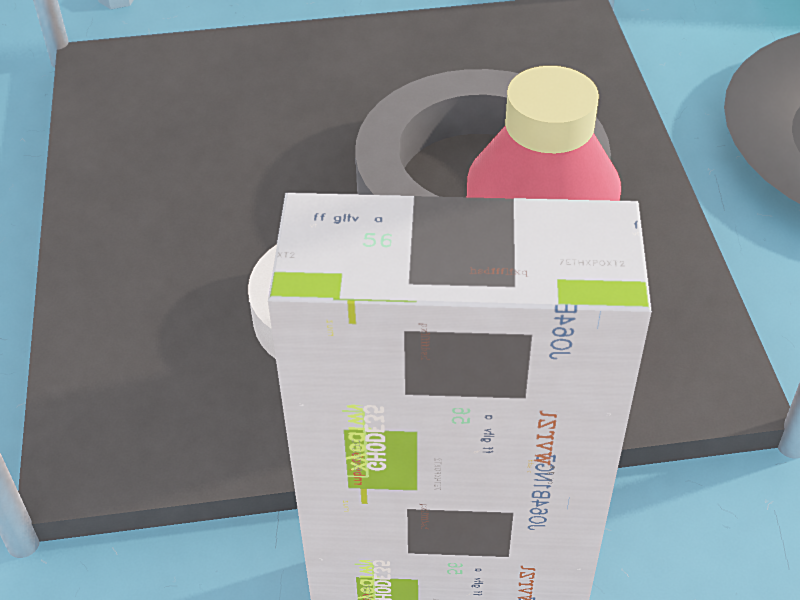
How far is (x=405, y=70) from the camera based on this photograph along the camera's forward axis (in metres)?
0.62

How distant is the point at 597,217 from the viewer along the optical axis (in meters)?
0.30

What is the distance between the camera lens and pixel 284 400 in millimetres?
312

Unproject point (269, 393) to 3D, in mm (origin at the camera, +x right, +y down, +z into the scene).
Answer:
(-52, 38, 479)

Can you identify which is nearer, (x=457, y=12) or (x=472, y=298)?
(x=472, y=298)

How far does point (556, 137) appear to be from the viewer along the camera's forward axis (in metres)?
0.39

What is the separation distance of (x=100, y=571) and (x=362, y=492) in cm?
14.7

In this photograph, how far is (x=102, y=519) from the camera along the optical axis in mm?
444

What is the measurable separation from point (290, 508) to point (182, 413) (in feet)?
0.19

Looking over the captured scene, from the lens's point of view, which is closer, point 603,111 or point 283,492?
point 283,492

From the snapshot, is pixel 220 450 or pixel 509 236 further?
pixel 220 450

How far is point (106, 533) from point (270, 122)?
230 mm

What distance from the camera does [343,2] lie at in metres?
0.68

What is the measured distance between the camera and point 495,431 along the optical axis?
12.49 inches

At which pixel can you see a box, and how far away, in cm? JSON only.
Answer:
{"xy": [456, 388], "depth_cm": 30.4}

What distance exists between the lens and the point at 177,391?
18.91 inches

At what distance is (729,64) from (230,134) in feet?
0.88

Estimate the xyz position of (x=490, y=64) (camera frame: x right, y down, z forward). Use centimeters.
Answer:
(4.7, -12.2, 62.0)
